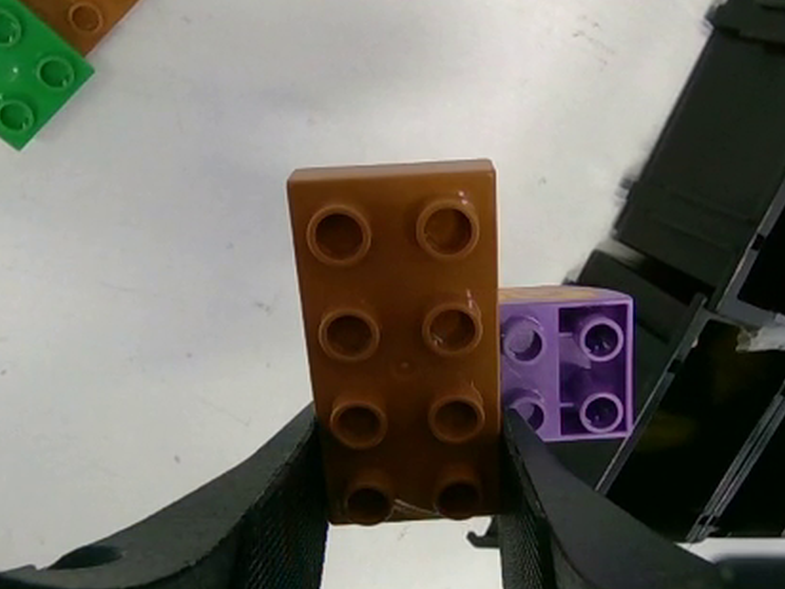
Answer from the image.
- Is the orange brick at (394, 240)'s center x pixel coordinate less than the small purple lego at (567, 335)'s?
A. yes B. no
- A. yes
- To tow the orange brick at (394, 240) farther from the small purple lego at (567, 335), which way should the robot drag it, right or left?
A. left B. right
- A. left
